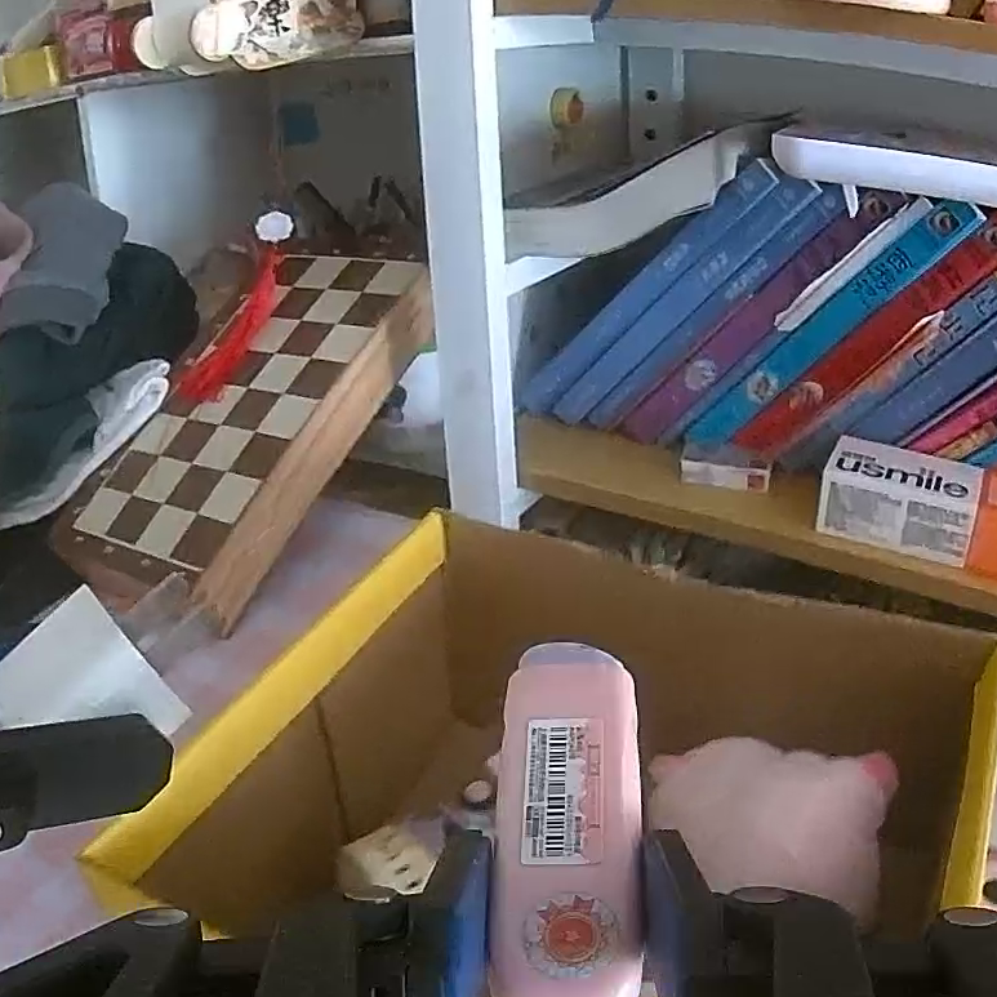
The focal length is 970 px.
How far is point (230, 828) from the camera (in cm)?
31.0
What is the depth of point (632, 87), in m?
0.670
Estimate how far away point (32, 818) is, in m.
0.135
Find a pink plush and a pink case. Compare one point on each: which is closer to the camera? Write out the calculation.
Pink plush: at (759, 815), depth: about 32.9 cm
Pink case: at (565, 891), depth: about 13.4 cm
Compare the depths: 13.4 < 32.9
Closer to the camera: pink case
